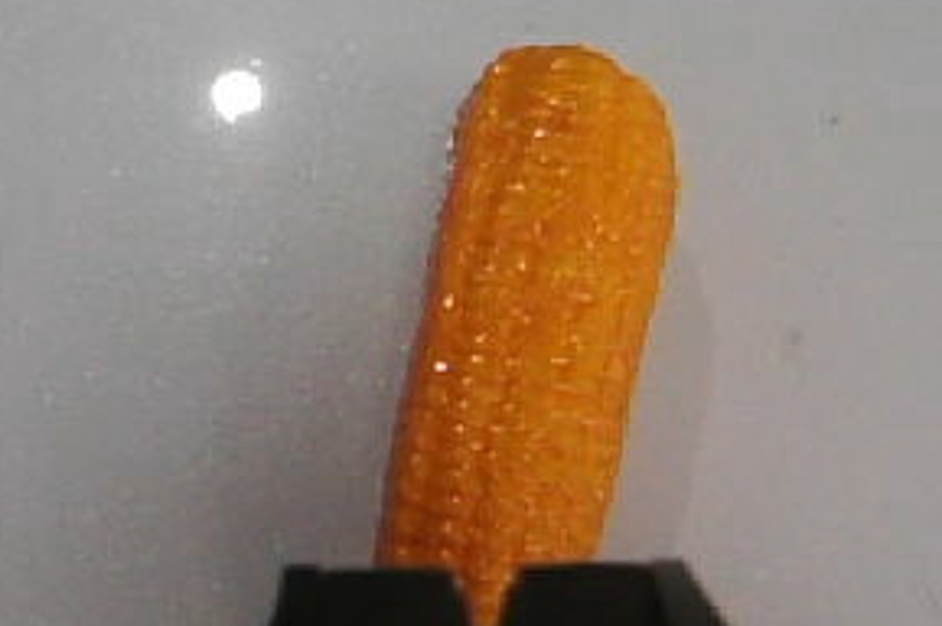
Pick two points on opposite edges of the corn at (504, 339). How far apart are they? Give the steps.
Actual size ≈ 4.0 cm
Edge pixels: (421, 323), (635, 366)
Size in pixels = √((635 - 421)² + (366 - 323)²) = 218 px
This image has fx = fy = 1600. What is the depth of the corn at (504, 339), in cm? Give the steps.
Distance = focal length · actual size / size in pixels = 1600 · 4.0 / 218 = 29.4 cm
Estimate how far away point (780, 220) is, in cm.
34.1
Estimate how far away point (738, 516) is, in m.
0.31
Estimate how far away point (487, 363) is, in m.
0.28
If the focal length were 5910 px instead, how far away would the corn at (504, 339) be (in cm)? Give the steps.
Distance = focal length · actual size / size in pixels = 5910 · 4.0 / 218 = 108.4 cm
